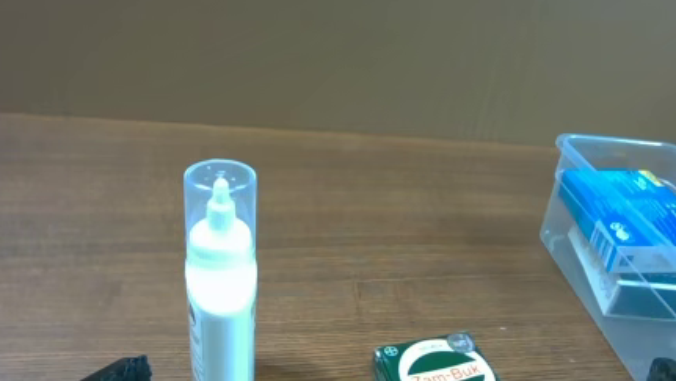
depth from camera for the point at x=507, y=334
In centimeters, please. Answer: 34.4 cm
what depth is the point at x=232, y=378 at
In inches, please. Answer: 9.6 in
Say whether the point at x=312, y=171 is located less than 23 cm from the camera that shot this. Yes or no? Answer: No
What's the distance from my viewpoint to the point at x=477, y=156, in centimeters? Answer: 60.8 cm
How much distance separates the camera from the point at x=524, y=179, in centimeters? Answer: 56.4 cm
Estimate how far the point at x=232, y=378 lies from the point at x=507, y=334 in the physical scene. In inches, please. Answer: 7.7 in
